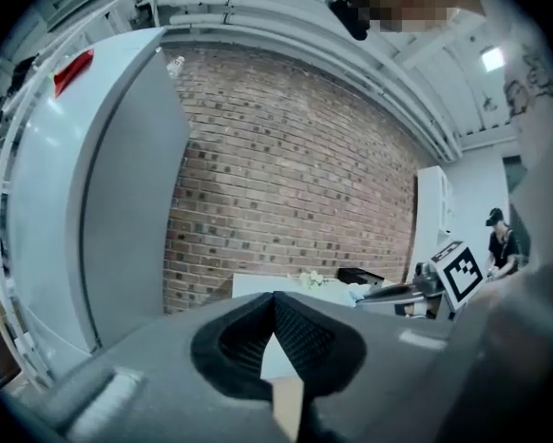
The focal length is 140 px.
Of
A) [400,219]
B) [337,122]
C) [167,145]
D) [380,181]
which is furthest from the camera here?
[400,219]

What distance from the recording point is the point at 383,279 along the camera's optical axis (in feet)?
2.595

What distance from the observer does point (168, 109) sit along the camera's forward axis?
1.211 ft

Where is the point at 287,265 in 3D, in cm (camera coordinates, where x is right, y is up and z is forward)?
(6.8, -27.2, 86.1)

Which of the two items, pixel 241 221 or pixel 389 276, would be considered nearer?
pixel 241 221

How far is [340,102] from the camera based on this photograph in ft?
3.167

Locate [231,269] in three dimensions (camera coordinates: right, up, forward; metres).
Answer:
(-0.256, -0.272, 0.770)

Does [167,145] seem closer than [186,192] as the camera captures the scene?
Yes

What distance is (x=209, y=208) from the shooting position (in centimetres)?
73.2

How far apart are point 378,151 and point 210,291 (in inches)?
66.90

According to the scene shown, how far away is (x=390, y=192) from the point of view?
1127 mm

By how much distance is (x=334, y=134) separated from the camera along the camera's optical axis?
942 mm

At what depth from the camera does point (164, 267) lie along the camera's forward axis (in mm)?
662

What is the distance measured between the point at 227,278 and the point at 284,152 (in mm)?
821

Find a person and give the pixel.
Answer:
(498, 239)

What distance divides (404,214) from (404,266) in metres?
0.578

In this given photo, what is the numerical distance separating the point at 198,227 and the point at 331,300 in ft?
2.546

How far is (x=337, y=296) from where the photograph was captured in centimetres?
67.1
